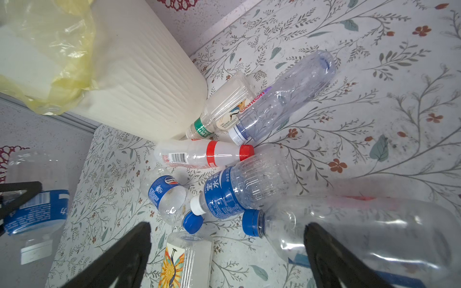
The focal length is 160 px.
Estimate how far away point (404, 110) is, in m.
0.20
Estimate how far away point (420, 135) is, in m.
0.18
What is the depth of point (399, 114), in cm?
19.9
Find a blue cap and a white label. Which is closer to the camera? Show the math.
Blue cap: pixel (192, 221), depth ≈ 25.8 cm
White label: pixel (175, 157), depth ≈ 30.7 cm
Comparison: 25.8 < 30.7
Closer: blue cap
